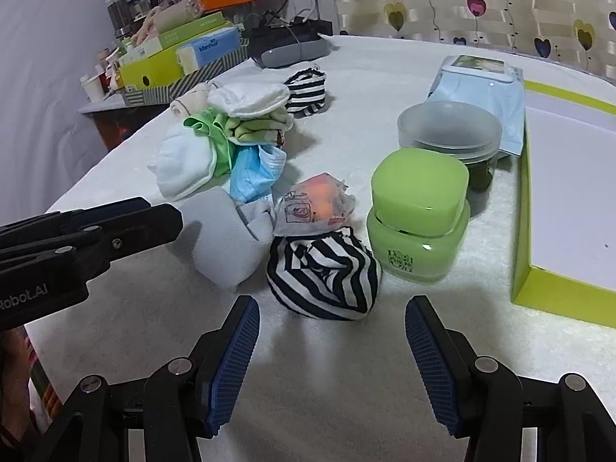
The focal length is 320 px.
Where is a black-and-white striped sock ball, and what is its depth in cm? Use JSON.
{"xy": [324, 274], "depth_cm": 15.9}
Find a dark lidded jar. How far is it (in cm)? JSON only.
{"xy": [451, 133], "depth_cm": 17.8}
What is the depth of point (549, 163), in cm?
23.2
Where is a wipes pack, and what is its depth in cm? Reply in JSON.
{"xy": [480, 92], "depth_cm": 21.7}
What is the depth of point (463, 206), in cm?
14.8
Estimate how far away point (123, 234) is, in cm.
11.7
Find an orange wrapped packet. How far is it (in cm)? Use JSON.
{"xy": [316, 201], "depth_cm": 18.3}
